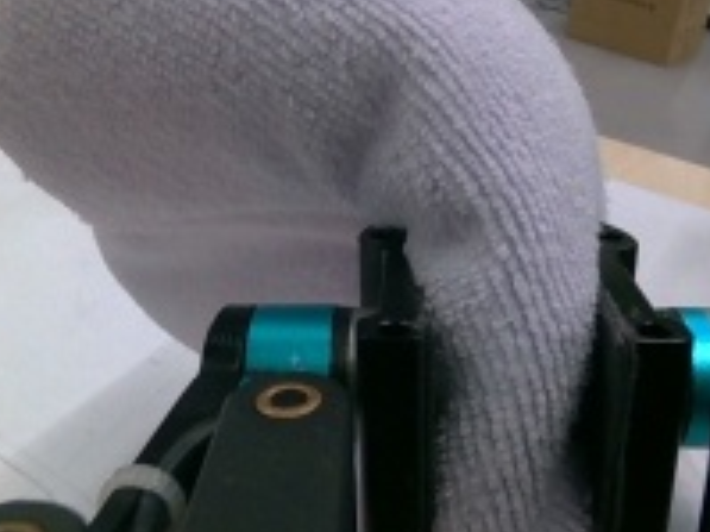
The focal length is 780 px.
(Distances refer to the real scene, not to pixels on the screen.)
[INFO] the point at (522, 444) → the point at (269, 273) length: 5cm
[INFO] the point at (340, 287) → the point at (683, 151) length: 212cm
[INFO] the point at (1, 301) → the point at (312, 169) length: 26cm
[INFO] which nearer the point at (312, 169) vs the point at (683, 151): the point at (312, 169)
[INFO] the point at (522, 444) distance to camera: 8cm
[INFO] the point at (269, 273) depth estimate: 11cm
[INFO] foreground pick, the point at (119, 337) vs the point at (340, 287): the point at (340, 287)
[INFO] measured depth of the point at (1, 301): 32cm
